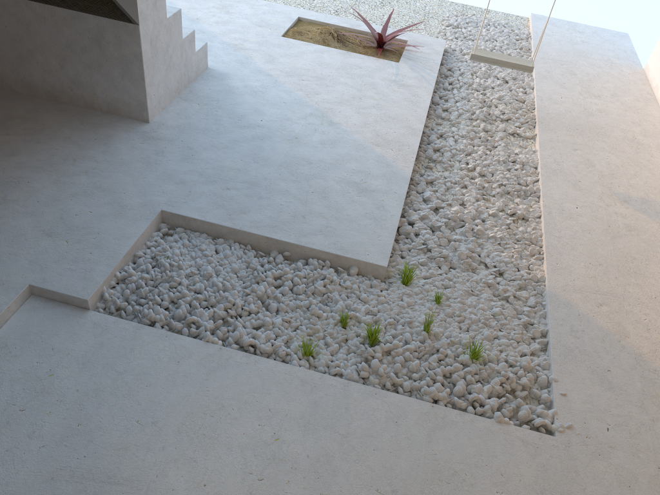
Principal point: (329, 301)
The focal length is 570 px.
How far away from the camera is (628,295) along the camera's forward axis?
9.84 ft

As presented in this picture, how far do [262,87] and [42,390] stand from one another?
274 cm

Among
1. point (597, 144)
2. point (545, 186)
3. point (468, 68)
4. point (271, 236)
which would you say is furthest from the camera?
point (468, 68)

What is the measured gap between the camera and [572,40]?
5838 mm

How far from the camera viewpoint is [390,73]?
14.8 feet

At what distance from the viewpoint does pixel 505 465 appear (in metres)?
2.17

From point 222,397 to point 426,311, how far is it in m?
1.06

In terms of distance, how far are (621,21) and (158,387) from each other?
9.78 m

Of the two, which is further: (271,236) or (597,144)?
(597,144)

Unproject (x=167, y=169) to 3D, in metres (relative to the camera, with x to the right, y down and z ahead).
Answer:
(-0.91, -0.74, 3.19)

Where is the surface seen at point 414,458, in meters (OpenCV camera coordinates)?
(0.32, 0.59, 2.14)

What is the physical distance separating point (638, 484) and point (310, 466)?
1266 mm

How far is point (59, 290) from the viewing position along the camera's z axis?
2.44m

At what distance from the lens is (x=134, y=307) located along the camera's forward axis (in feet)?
8.19

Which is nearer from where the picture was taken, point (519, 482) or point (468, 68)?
point (519, 482)

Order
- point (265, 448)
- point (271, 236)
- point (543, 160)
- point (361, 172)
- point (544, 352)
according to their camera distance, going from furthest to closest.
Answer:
point (543, 160), point (361, 172), point (271, 236), point (544, 352), point (265, 448)

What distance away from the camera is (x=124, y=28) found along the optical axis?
3146 mm

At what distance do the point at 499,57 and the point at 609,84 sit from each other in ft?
5.24

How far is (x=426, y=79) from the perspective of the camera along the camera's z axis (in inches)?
178

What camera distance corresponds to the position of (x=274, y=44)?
4640 mm

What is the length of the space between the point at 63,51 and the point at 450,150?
2.50 m

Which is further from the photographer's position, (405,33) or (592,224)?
(405,33)

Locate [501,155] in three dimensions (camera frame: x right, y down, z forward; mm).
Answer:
(1193, -1020, 3967)
